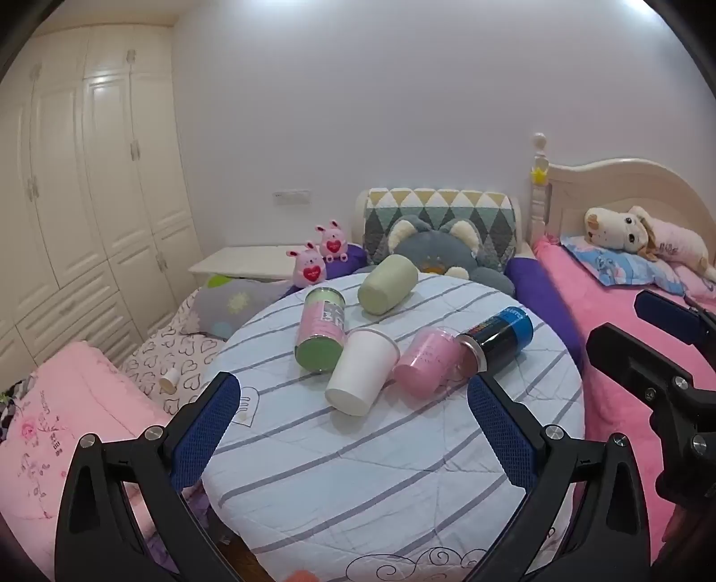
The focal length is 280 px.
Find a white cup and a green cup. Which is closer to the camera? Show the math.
White cup: pixel (361, 370), depth ≈ 29.0 cm
Green cup: pixel (387, 283), depth ≈ 45.5 cm
Depths: 29.0 < 45.5
Answer: white cup
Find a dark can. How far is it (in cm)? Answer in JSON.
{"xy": [501, 337], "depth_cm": 30.0}
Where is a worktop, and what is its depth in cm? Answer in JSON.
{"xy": [358, 493], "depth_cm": 20.8}
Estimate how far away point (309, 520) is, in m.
0.184
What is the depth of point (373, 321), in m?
0.454
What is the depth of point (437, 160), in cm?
111.2
